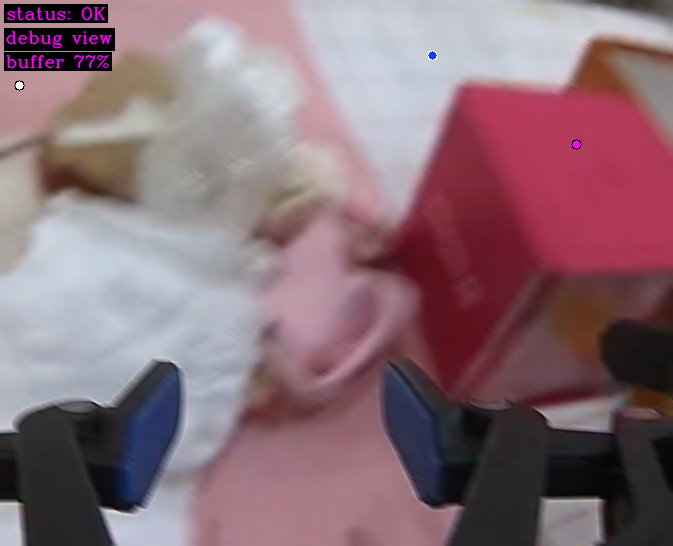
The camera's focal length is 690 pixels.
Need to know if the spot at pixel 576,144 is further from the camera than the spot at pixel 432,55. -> no
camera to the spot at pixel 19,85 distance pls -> 41.8 cm
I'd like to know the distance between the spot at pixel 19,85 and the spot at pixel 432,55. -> 32.7 cm
